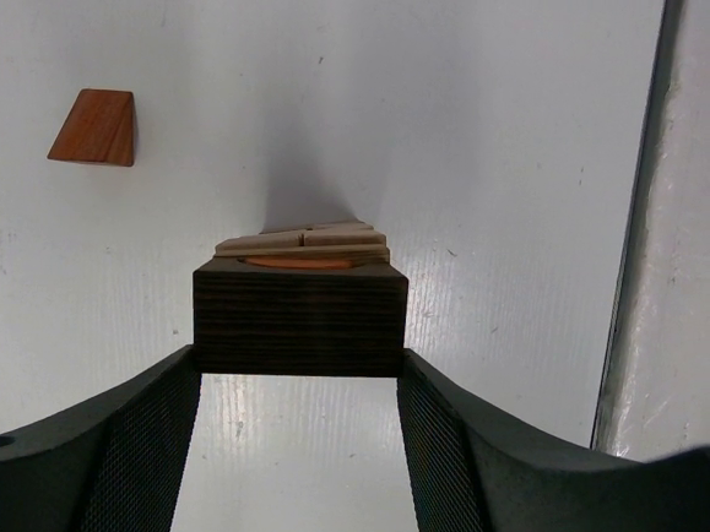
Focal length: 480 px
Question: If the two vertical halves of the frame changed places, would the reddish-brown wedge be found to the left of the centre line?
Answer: No

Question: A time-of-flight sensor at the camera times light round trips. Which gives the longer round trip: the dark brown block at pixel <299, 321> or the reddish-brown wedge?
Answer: The reddish-brown wedge

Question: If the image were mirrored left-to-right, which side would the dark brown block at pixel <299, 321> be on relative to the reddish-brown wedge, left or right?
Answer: Left

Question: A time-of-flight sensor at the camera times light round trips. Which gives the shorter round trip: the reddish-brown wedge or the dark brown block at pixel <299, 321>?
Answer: The dark brown block

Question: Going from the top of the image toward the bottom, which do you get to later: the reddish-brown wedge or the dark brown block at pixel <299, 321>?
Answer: The dark brown block

